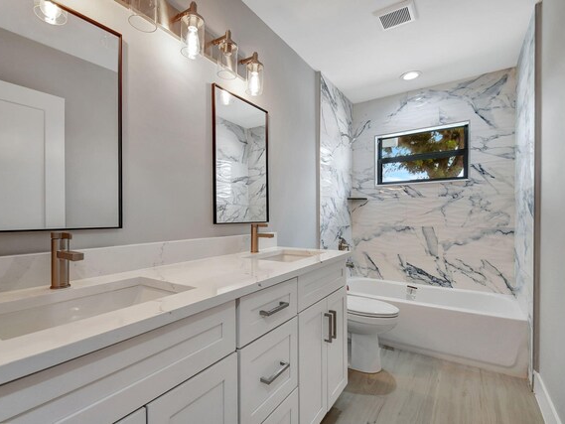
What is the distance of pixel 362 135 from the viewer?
349cm

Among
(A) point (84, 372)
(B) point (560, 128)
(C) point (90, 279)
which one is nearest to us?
(A) point (84, 372)

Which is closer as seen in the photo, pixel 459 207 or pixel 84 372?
pixel 84 372

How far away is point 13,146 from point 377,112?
3.32 m

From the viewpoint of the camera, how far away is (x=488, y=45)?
2345 mm

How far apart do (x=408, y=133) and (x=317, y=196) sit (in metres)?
1.38

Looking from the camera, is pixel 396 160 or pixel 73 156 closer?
pixel 73 156

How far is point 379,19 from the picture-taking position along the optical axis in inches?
78.7

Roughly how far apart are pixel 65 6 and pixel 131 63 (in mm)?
262

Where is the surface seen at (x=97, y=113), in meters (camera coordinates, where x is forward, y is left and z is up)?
(1.08, 0.70, 0.37)

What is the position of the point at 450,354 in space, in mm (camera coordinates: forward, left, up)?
(2329, -1320, -1128)

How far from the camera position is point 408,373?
2137mm

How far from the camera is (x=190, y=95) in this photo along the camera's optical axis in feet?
4.79

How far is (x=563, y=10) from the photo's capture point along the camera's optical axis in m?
1.46

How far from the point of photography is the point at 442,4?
1.88 metres

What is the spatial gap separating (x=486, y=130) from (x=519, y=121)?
14.3 inches

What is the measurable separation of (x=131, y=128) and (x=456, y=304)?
311cm

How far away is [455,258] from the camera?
2952 millimetres

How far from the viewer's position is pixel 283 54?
88.0 inches

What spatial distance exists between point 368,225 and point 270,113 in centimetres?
192

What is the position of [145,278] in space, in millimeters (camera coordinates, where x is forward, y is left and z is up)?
(1033, 497, -241)

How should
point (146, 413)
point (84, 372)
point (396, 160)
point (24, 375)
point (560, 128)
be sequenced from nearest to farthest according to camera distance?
point (24, 375) → point (84, 372) → point (146, 413) → point (560, 128) → point (396, 160)

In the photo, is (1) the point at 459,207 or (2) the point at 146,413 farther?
(1) the point at 459,207
